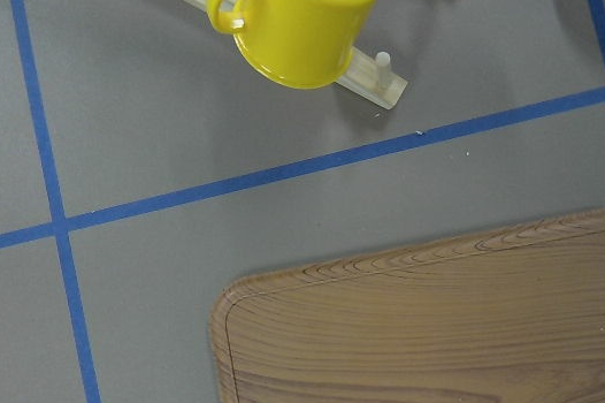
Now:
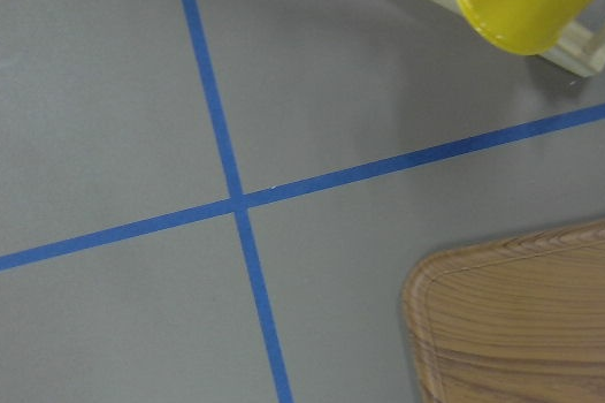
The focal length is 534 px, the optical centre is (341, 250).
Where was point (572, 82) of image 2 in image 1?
[377, 114]
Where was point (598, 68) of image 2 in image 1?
[393, 102]
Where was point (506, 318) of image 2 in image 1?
[302, 342]
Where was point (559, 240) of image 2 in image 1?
[354, 266]
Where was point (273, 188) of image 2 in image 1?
[93, 211]
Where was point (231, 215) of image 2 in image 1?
[52, 239]
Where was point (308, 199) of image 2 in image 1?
[126, 223]
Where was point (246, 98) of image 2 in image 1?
[72, 125]
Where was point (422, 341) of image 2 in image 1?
[222, 363]
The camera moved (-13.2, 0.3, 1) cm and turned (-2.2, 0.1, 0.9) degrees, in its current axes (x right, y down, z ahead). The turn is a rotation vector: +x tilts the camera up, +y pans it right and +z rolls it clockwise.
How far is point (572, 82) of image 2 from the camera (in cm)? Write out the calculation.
Same point in image 1: (377, 114)
Lens distortion: small
Without the rotation = (377, 114) rotated by (2.2, -0.1, -0.9) degrees = (374, 91)
Parallax in x = 374 - 572 = -198 px
Pixels from centre = 374 - 341 = 33 px
Depth = (focal length × move right - pixels from centre × move ahead) / parallax = (534 × (-13.2) - 33 × 1) / (-198) = (-7048.8 - 33) / (-198) = -7081.8 / (-198) = 35.8 cm
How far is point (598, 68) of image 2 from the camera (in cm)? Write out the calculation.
Same point in image 1: (393, 102)
Lens distortion: small
Without the rotation = (393, 102) rotated by (2.2, -0.1, -0.9) degrees = (390, 79)
Parallax in x = 390 - 598 = -208 px
Pixels from centre = 390 - 341 = 49 px
Depth = (focal length × move right - pixels from centre × move ahead) / parallax = (534 × (-13.2) - 49 × 1) / (-208) = (-7048.8 - 49) / (-208) = -7097.8 / (-208) = 34.1 cm
